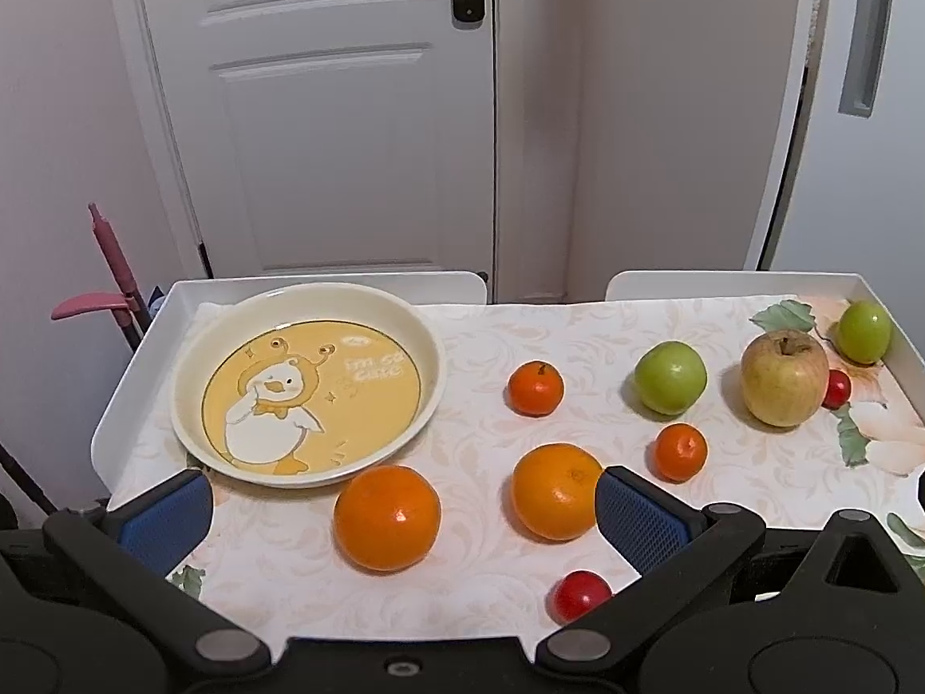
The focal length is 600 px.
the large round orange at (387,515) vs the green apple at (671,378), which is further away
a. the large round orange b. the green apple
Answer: b.
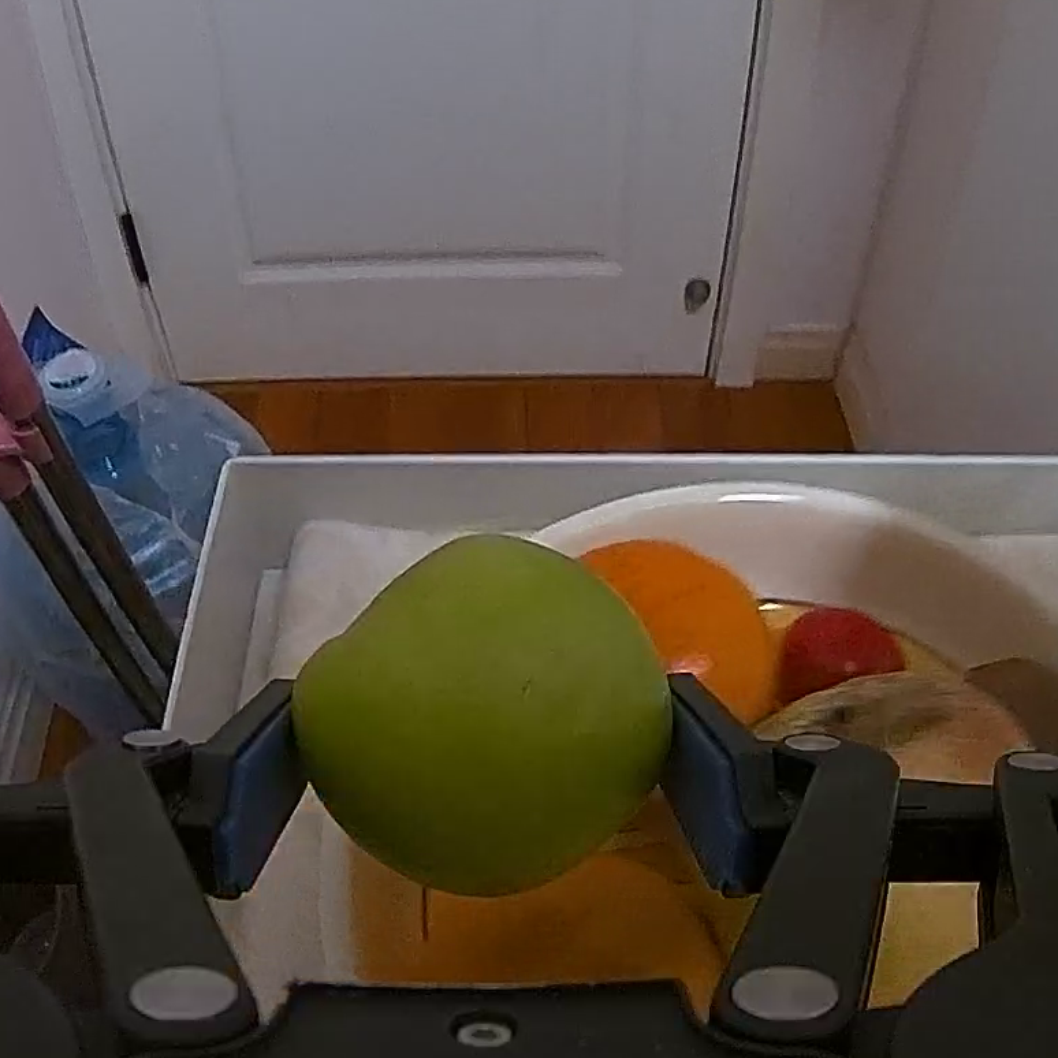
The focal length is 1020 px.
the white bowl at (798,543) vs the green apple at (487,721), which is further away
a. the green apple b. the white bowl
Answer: b.
